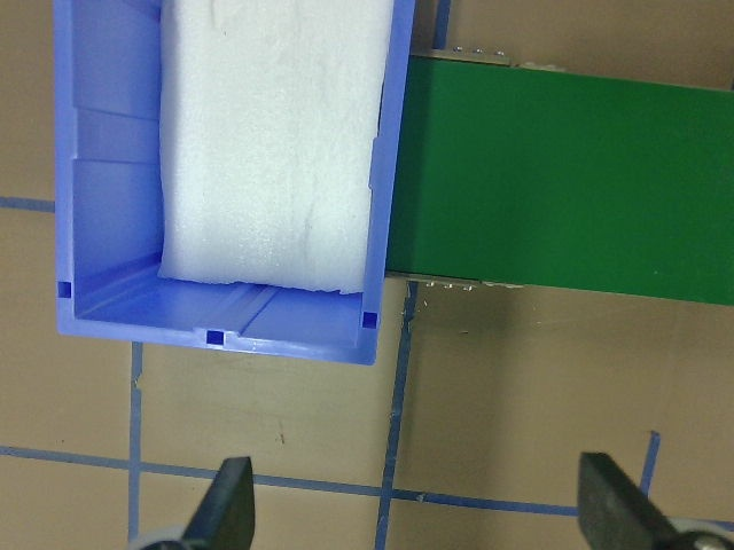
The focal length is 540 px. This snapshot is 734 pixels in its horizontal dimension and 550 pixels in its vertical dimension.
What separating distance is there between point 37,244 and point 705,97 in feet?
1.794

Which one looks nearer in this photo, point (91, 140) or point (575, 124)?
point (91, 140)

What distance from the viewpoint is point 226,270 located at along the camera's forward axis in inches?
17.30

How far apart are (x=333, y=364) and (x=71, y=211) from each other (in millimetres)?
246

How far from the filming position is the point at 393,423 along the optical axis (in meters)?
0.497

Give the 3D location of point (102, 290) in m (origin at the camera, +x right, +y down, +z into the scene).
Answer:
(-0.190, 0.011, 0.370)

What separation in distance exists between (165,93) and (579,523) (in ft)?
1.332

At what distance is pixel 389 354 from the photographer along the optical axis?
0.481 m

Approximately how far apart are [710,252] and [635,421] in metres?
0.181

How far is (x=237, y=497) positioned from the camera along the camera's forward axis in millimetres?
124

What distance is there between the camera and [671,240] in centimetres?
39.5

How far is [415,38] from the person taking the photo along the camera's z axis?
42.7cm

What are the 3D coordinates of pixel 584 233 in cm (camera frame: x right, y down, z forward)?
(15.3, -3.1, 39.6)

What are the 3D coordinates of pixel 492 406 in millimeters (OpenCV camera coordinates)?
(106, 121, 491)

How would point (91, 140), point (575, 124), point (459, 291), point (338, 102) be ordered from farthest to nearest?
point (459, 291) > point (338, 102) > point (575, 124) > point (91, 140)

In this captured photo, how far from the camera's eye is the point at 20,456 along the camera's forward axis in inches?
20.23

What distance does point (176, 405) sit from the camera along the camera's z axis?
0.497 m

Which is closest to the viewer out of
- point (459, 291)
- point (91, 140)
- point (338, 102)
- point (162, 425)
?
point (91, 140)

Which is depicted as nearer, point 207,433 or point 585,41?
point 585,41

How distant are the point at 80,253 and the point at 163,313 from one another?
6.5 cm

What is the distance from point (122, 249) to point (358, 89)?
0.212m

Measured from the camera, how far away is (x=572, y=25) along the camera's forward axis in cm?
42.1

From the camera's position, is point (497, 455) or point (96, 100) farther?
point (497, 455)
